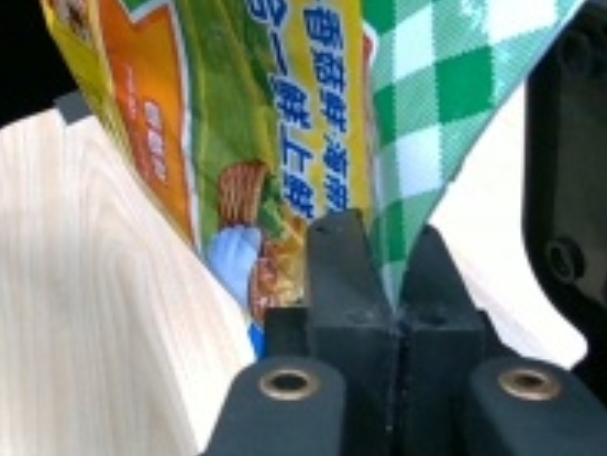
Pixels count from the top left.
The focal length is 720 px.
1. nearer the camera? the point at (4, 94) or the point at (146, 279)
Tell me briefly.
the point at (146, 279)
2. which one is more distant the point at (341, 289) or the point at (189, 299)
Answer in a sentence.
It would be the point at (189, 299).
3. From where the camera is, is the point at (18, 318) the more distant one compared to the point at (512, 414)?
yes
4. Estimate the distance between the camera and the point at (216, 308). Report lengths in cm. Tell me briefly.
About 32.0cm from the camera.
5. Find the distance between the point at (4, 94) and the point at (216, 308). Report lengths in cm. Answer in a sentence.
I'd say 104.0cm.
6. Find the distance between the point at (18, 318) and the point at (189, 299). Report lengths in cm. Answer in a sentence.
It comes to 8.6cm.
